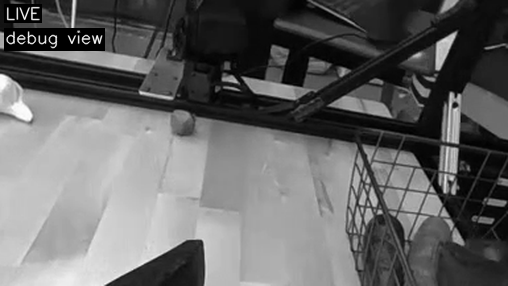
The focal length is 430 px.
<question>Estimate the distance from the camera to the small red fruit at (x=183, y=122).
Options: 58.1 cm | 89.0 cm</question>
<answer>58.1 cm</answer>
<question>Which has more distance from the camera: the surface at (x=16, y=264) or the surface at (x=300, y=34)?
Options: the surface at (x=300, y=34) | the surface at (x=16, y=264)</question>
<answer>the surface at (x=300, y=34)</answer>
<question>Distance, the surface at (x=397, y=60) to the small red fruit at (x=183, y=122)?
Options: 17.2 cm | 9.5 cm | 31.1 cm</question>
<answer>31.1 cm</answer>
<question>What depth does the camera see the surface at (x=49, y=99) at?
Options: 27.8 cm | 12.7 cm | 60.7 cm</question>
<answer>60.7 cm</answer>
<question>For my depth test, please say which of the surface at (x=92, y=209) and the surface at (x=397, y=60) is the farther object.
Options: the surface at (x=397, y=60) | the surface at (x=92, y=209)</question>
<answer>the surface at (x=397, y=60)</answer>
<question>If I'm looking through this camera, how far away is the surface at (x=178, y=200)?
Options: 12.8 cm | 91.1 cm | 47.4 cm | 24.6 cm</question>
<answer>47.4 cm</answer>
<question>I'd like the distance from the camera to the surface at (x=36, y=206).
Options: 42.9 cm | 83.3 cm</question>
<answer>42.9 cm</answer>
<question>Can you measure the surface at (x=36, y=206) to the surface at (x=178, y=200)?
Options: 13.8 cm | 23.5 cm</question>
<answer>13.8 cm</answer>
